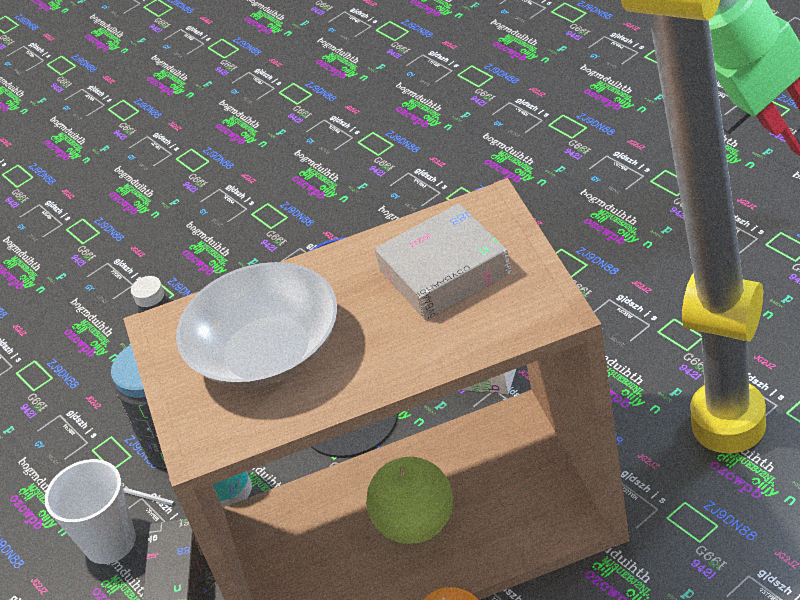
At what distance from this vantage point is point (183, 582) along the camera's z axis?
1.37m

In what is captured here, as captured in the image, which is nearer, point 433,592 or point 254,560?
point 433,592

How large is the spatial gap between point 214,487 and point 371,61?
71.8 cm

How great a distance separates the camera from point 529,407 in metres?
1.49

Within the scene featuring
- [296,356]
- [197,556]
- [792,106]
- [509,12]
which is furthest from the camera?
[509,12]

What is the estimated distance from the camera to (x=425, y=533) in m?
1.36

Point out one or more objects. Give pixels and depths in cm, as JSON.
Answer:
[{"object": "bowl", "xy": [257, 324], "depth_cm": 123.8}]

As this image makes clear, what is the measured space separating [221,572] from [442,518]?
0.763ft

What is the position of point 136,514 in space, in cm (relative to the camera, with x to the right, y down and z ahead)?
(-25.9, 21.1, 149.8)

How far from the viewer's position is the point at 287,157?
1855 millimetres

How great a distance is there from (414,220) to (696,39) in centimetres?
33.7

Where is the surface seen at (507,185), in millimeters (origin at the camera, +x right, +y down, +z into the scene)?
(92, -98, 1308)

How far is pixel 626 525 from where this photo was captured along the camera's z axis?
4.440 feet

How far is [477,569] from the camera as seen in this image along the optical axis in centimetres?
136.2

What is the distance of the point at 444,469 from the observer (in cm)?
145.0

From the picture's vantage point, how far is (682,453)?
142.8 centimetres

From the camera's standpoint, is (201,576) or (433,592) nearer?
(433,592)

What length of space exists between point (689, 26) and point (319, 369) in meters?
0.39
